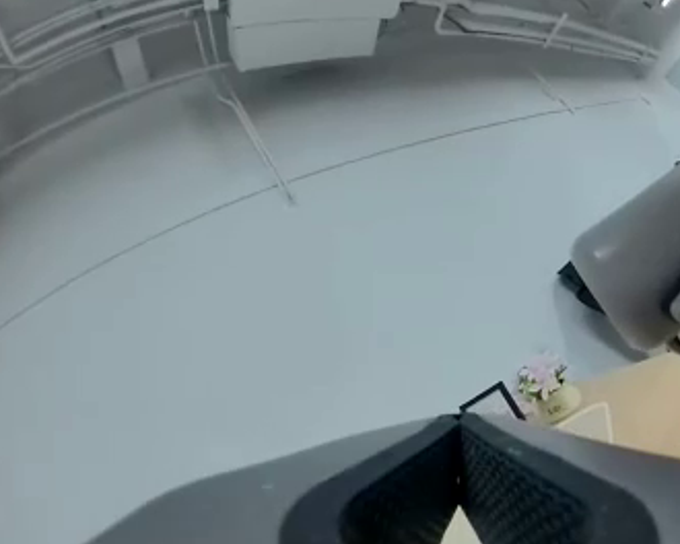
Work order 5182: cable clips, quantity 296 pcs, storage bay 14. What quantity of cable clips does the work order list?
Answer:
296 pcs
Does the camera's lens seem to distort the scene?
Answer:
Yes, the wide-angle lens makes straight lines look curved.
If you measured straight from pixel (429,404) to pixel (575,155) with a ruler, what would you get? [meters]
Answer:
1.944
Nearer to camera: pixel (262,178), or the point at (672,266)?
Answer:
point at (672,266)
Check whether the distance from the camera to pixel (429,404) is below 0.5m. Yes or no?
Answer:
no
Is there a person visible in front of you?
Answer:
No, there is no person in view.
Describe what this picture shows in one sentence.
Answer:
A tilted wide-angle view past a gripper's dark textured fingers shows a large pale wall with pipes near the ceiling, and a wooden surface with a pot of flowers and a black-framed item at the lower right.
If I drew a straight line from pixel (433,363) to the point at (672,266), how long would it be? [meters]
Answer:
1.038
